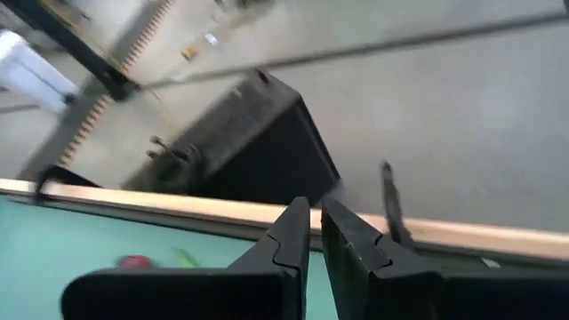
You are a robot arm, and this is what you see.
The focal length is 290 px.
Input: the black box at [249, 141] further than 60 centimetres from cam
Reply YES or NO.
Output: YES
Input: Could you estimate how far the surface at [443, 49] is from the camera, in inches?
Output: 56.5 inches
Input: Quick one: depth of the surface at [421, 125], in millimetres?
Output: 1258 millimetres
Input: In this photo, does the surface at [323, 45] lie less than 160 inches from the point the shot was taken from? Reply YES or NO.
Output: YES
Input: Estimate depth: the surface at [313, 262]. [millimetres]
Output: 286 millimetres
